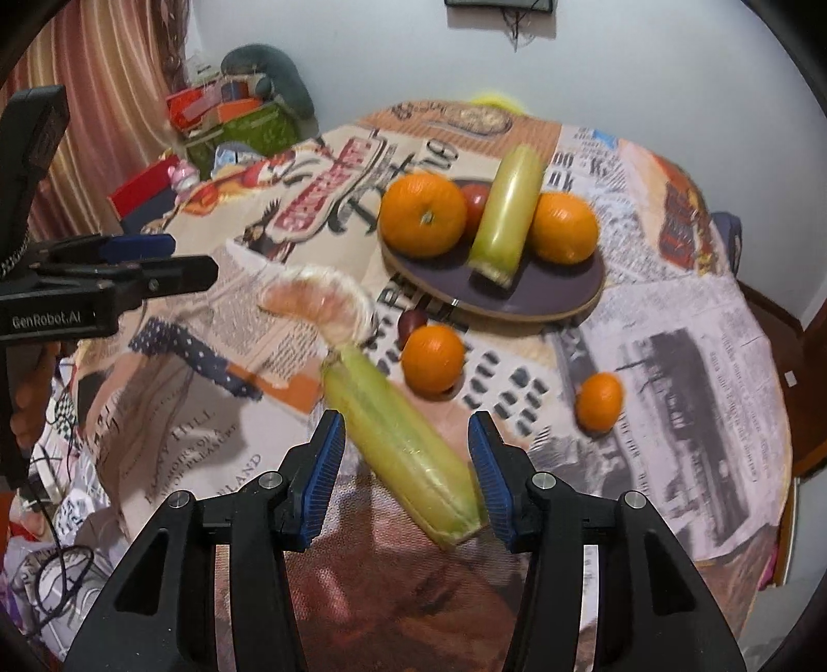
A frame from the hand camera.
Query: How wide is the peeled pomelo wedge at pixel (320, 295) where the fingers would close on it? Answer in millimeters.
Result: 41 mm
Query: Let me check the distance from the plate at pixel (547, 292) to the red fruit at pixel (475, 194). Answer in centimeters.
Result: 9.5 cm
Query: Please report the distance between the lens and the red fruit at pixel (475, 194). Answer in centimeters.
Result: 23.1 cm
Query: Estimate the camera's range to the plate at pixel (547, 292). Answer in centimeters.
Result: 21.7 cm
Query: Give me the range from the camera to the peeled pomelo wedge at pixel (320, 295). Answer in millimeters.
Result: 217 mm
